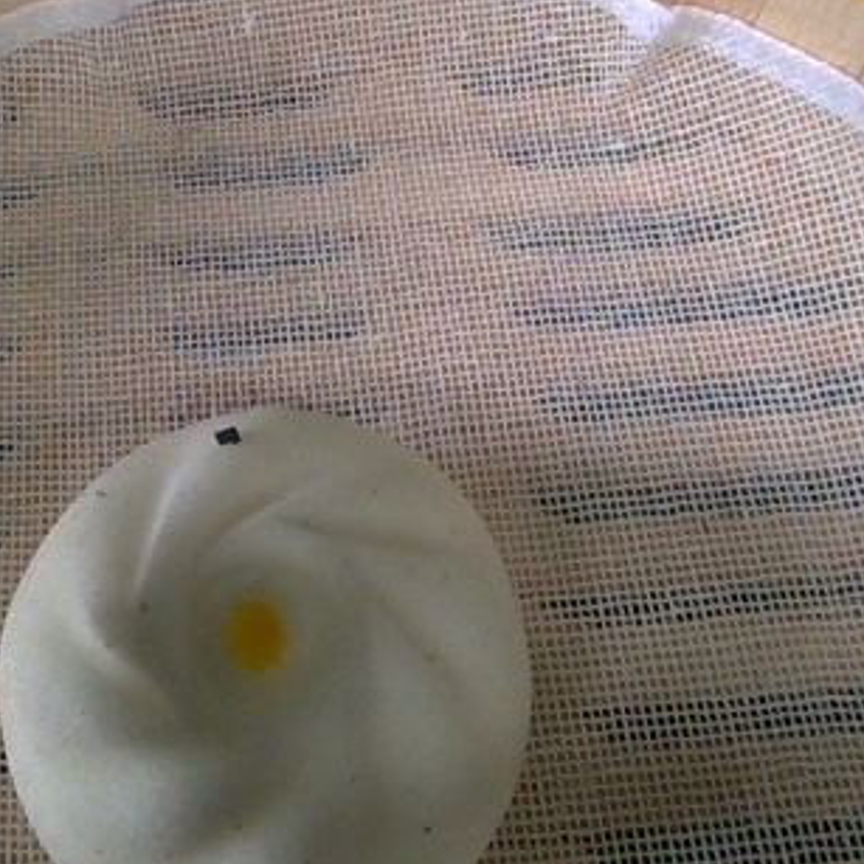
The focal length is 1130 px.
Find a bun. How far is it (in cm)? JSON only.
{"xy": [415, 516], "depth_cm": 11.6}
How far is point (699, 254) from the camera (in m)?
0.155
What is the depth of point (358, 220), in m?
0.161
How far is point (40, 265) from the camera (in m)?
0.159
